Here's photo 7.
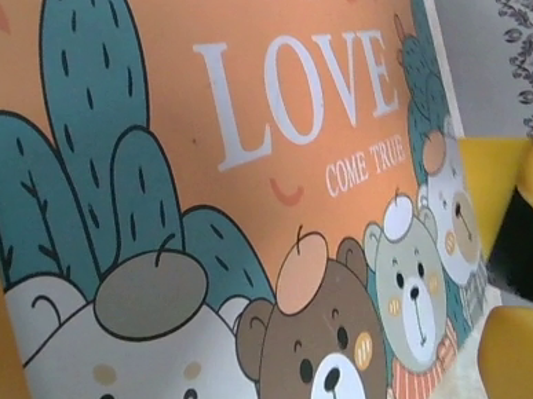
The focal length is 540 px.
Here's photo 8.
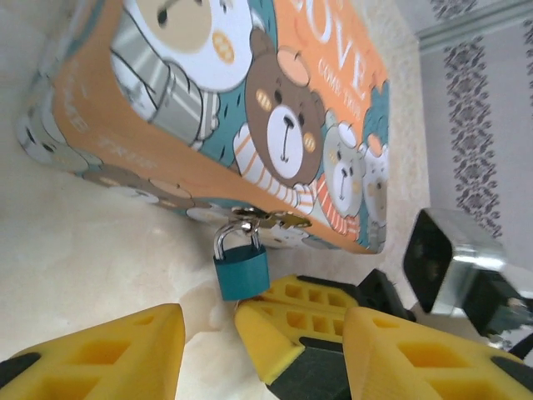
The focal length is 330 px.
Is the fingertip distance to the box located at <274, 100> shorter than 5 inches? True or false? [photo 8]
true
